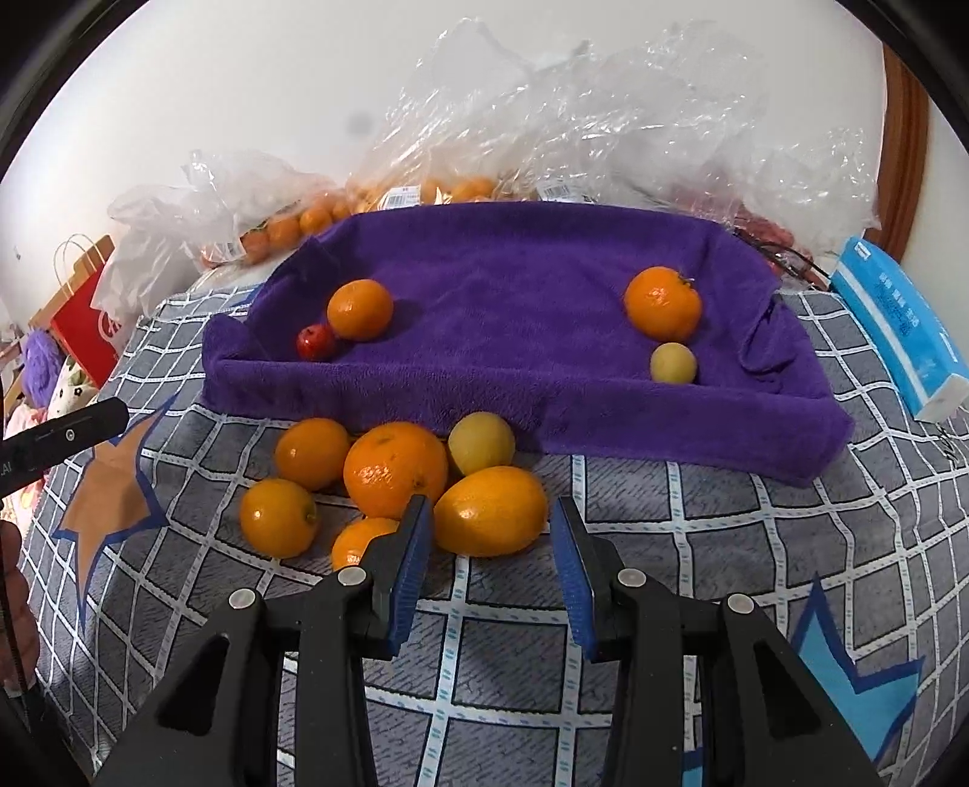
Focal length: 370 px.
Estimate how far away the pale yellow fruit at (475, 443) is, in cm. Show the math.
True size ≈ 2.6 cm
Edges: (449, 450), (513, 433)
Apparent size = sqrt((513 - 449)^2 + (450 - 433)^2) = 66 px
Depth = focal length * true size / apparent size = 370 * 2.6 / 66 = 14.6 cm
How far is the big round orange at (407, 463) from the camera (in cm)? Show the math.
True size ≈ 4.2 cm
Edges: (347, 493), (444, 445)
Apparent size = sqrt((444 - 347)^2 + (493 - 445)^2) = 108 px
Depth = focal length * true size / apparent size = 370 * 4.2 / 108 = 14.4 cm
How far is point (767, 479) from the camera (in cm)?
13.5
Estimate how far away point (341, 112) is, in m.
0.331
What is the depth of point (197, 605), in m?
0.114
